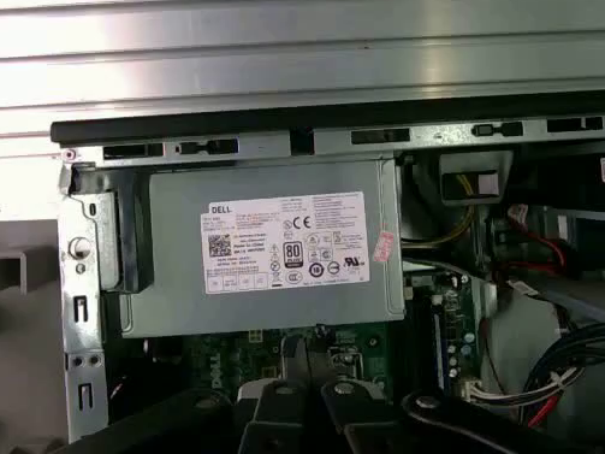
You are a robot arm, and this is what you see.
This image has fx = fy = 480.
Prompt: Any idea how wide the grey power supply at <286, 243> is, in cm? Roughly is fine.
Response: 8 cm, roughly.

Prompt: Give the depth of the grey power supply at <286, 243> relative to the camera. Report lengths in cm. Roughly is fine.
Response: Its depth is about 22 cm.

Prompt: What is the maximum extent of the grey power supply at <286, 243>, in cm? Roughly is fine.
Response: close to 12 cm

